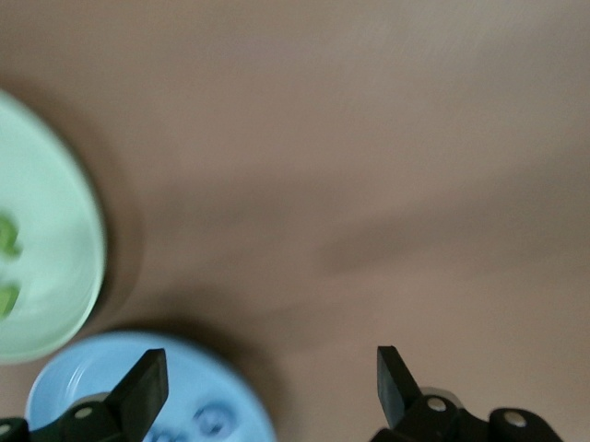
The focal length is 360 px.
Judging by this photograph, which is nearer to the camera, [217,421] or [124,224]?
[124,224]

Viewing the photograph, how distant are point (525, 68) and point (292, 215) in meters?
0.16

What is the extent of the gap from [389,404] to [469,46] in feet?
0.64

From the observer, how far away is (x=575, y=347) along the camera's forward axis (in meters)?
0.25

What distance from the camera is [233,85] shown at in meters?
0.22

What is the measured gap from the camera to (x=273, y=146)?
0.23 m

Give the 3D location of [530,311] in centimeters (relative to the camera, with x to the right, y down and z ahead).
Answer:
(16.0, 6.1, 24.2)

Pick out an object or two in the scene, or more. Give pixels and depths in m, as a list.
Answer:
- blue letters (210, 422): 0.287 m

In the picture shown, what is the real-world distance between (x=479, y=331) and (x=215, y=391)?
204mm

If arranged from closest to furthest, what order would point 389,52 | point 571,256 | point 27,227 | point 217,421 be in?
point 389,52, point 571,256, point 27,227, point 217,421

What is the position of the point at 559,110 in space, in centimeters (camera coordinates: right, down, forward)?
(15.3, -6.5, 20.6)

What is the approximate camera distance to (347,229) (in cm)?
24.0

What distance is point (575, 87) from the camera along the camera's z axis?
202 millimetres

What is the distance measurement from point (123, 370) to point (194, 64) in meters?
0.24

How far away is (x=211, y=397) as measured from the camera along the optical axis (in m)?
0.28

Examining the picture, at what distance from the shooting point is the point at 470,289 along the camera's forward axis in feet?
0.80

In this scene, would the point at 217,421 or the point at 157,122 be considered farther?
the point at 217,421

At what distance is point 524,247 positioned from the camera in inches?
9.07
